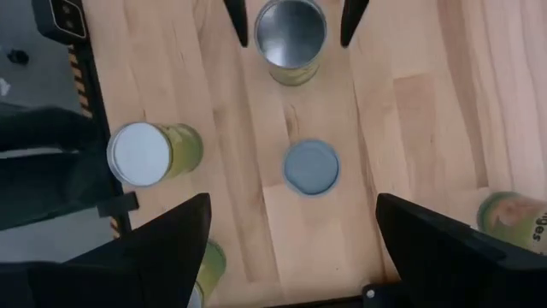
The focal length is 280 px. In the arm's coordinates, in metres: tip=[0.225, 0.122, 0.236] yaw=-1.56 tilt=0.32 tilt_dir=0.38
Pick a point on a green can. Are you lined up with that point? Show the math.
Green can: pixel (511, 216)
Going straight down, the gripper lands at: (302, 162)
Offset right in the image ≈ 0.227 m
Offset up in the image ≈ -0.057 m
Image right, in the arm's axes = (cos(yaw), sin(yaw)) = (cos(-1.56), sin(-1.56)) = (0.011, -1.000)
Image up, in the arm's axes = (-sin(yaw), cos(yaw)) = (1.000, 0.011)
Move = offset right × image right + offset up × image up = 0.227 × (0.011, -1.000) + (-0.057) × (1.000, 0.011) = (-0.055, -0.228) m
Target = tip + move = (0.225, 0.122) + (-0.055, -0.228) = (0.170, -0.106) m
Length of the move = √((-0.055)² + (-0.228)²) = 0.235 m
Lined up (within 0.02 m)? 0.235 ≥ 0.02, so no
